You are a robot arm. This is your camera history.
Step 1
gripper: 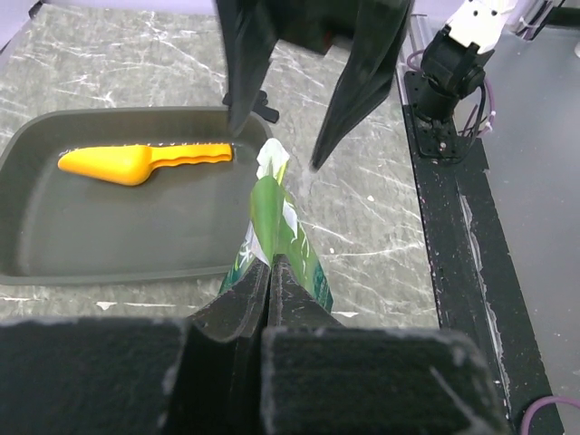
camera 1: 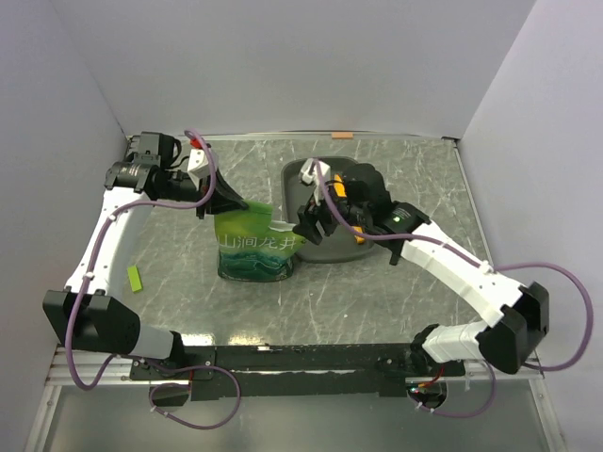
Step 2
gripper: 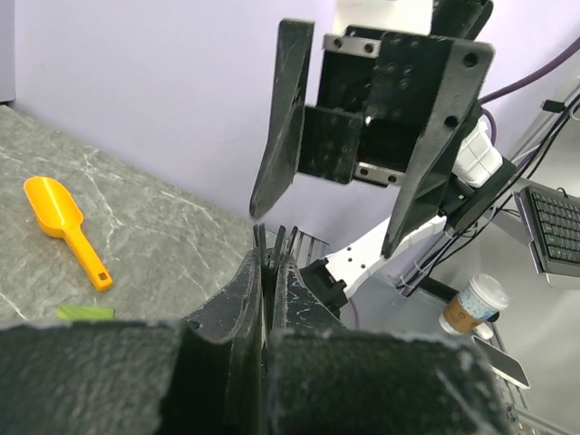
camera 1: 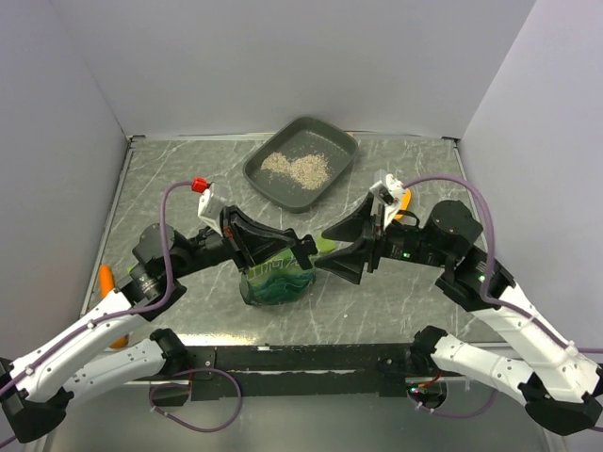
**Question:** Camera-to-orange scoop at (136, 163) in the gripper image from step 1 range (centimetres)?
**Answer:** I'd estimate 47.6 cm.

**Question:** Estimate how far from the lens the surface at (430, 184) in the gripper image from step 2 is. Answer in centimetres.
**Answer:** About 20.3 cm from the camera.

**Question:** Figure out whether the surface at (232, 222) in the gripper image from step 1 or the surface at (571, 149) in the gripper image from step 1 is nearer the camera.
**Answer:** The surface at (232, 222) in the gripper image from step 1 is closer to the camera.

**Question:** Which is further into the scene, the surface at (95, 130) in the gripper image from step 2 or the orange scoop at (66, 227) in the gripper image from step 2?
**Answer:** The surface at (95, 130) in the gripper image from step 2 lies farther out.

